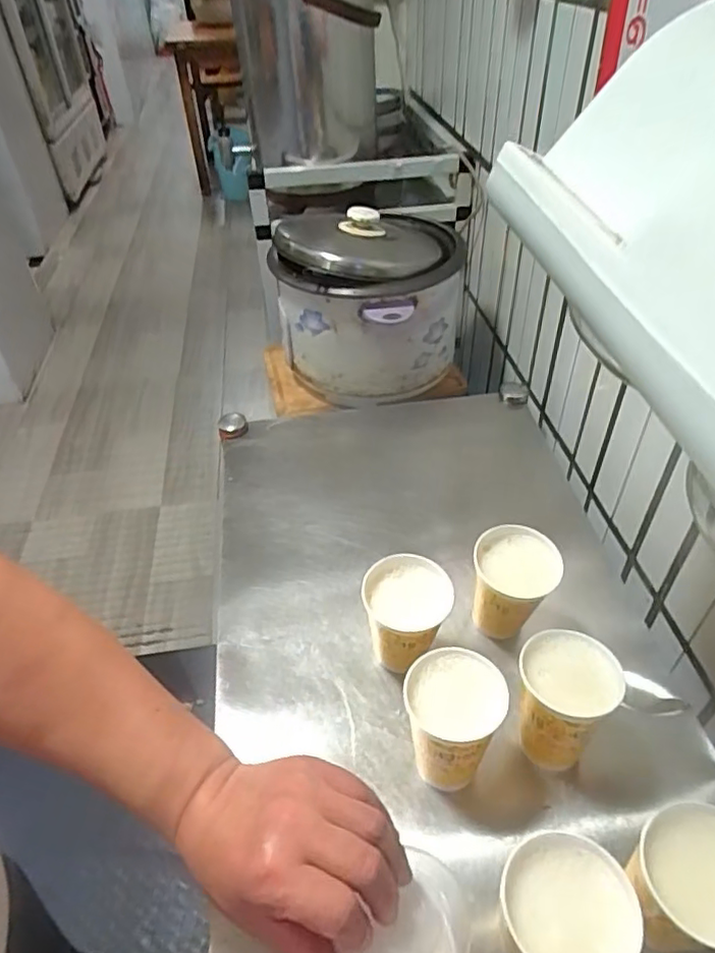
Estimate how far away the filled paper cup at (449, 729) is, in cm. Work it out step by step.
Opposite edges: (453, 647), (453, 792)
Physical size ≈ 11.9 cm
Size in the image = 792 - 647 = 145 px
Focal length ≈ 610 px
Distance from the camera = focal length · physical size / size in the image = 610 · 11.9 / 145 = 50.1 cm
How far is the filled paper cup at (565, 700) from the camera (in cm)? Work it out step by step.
Opposite edges: (563, 629), (563, 771)
Physical size ≈ 11.9 cm
Size in the image = 771 - 629 = 142 px
Distance from the camera = focal length · physical size / size in the image = 610 · 11.9 / 142 = 51.1 cm
